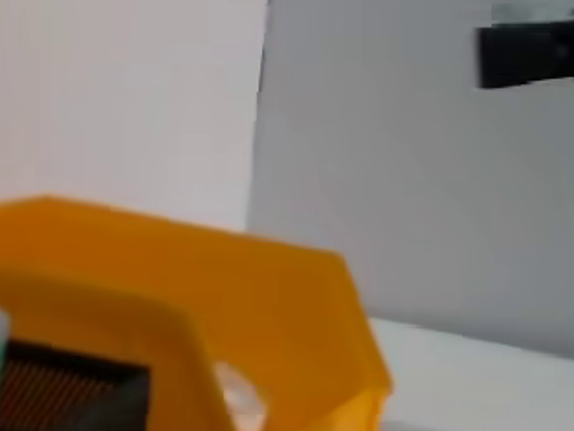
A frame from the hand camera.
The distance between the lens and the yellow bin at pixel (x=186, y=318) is 42.7 centimeters.
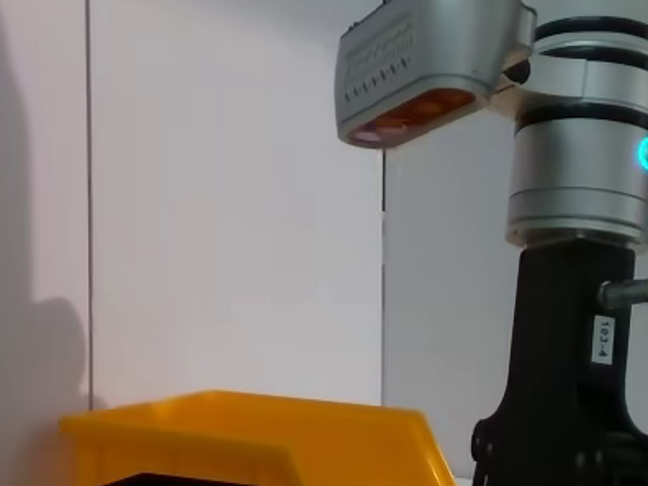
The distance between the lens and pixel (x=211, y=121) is 78.6 centimeters.
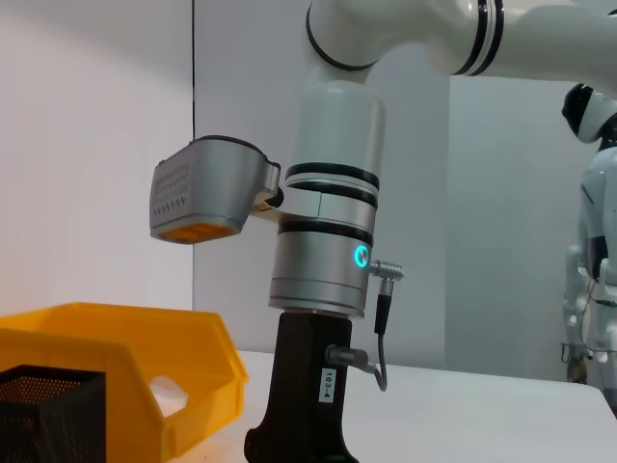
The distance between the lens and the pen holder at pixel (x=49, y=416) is 36.0 centimeters.
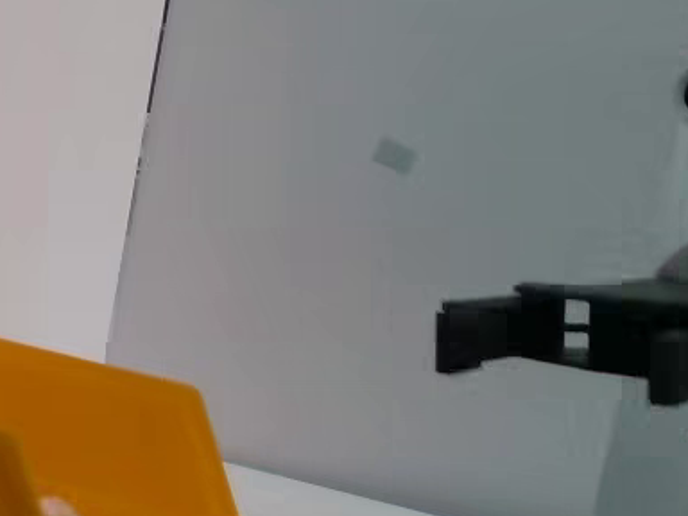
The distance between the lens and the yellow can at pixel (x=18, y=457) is 37.4 centimeters.
